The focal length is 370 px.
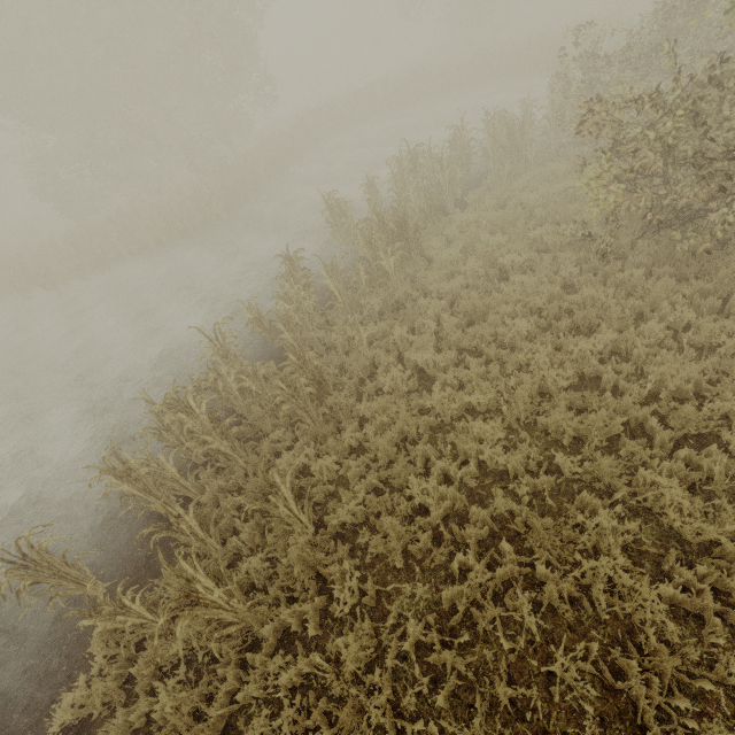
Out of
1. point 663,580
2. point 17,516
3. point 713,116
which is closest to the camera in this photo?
point 663,580

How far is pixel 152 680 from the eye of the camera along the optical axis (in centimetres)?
487

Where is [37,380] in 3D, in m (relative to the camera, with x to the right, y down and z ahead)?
(-11.77, 0.47, 13.10)

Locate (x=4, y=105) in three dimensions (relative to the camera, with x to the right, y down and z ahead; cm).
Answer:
(-1899, -1371, 1920)

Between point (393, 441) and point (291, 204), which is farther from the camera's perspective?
point (291, 204)

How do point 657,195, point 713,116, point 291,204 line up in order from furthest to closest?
1. point 291,204
2. point 657,195
3. point 713,116

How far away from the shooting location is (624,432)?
5359 mm

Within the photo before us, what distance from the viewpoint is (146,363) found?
11461 millimetres

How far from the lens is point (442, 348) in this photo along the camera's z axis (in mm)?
7738

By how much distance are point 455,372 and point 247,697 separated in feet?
17.7

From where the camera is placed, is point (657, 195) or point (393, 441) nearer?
point (393, 441)

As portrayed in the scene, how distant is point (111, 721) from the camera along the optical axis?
4.72 meters

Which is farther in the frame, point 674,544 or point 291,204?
point 291,204

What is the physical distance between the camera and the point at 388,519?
4.79 meters

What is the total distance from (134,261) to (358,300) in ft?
54.5

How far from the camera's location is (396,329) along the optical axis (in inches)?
304

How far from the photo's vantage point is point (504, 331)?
7191 mm

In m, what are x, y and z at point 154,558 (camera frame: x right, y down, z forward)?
(-3.66, 3.29, 6.32)

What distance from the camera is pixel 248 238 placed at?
16703 mm

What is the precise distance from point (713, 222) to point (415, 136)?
17.4 metres

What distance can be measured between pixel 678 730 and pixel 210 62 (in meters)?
33.2

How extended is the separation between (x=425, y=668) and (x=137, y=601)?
3761 millimetres
